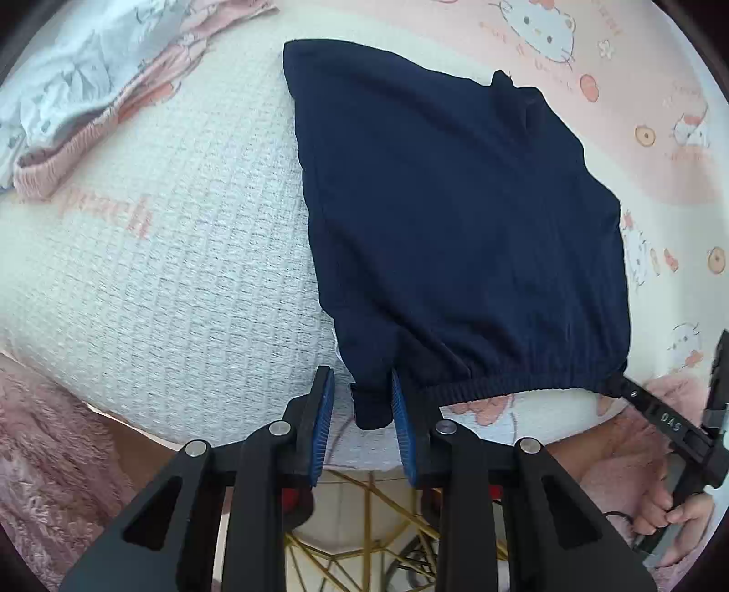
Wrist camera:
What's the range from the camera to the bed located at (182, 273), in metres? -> 0.128 metres
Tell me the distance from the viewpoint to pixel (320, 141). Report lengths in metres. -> 0.139 metres
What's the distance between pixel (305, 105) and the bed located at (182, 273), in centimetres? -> 12.4 centimetres
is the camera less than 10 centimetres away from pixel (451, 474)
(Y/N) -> Y
